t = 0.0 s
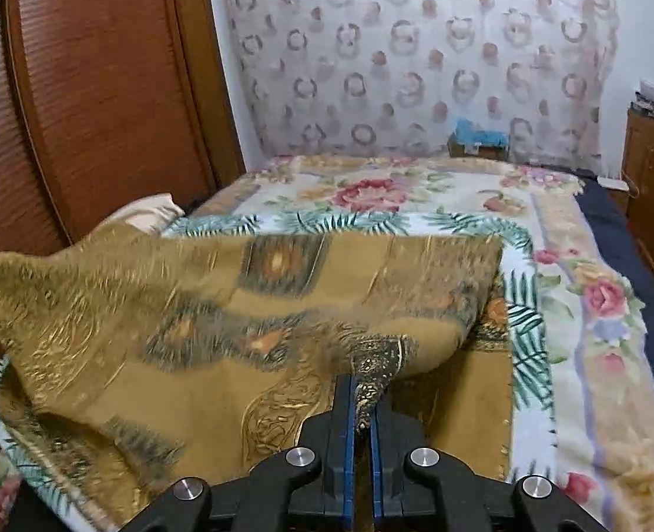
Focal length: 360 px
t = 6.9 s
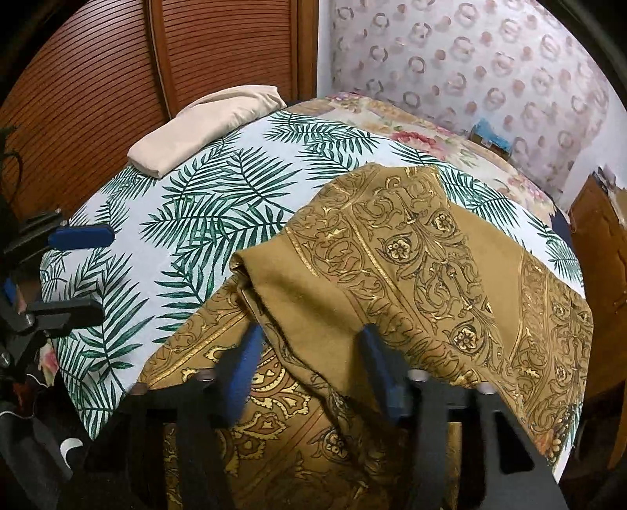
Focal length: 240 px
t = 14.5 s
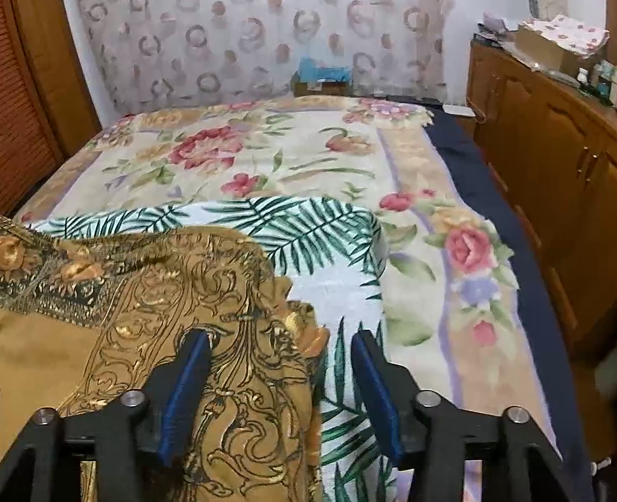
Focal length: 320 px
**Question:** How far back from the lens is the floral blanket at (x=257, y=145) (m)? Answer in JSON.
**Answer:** {"value_m": 0.94}

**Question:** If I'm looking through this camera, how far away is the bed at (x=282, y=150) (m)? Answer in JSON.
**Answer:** {"value_m": 0.91}

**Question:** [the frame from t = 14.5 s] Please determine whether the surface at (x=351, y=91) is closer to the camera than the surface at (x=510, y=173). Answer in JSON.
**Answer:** {"value": false}

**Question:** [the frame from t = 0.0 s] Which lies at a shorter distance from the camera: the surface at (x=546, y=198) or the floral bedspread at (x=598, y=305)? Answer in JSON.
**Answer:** {"value": "floral bedspread at (x=598, y=305)"}

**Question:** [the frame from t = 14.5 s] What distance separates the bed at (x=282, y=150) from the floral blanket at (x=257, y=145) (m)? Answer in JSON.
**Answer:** {"value_m": 0.09}

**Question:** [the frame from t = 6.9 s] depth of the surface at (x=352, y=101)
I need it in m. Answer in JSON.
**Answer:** {"value_m": 0.99}

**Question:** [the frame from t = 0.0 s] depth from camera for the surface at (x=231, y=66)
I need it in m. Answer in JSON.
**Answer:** {"value_m": 2.07}

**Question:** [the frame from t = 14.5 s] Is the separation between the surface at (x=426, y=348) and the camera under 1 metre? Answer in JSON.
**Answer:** {"value": true}

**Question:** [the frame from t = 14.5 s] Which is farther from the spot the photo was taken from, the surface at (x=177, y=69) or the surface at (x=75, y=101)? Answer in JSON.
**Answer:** {"value": "surface at (x=177, y=69)"}

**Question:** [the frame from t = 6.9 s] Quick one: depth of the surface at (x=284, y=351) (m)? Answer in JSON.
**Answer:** {"value_m": 0.11}

